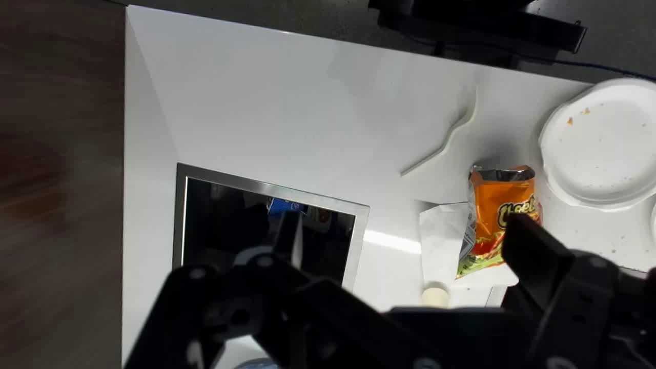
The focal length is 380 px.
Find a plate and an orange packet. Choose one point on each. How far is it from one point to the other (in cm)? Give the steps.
Plate: at (597, 136), depth: about 43.1 cm
Orange packet: at (502, 188), depth: about 40.4 cm
Gap across the image: about 13.5 cm
Depth gap = 43.1 - 40.4 = 2.7 cm
Total distance = sqrt(gap across the image^2 + depth gap^2) = sqrt(13.5^2 + 2.7^2) = 13.8 cm
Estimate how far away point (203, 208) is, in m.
0.567
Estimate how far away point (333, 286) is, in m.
0.095
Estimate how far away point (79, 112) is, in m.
0.471
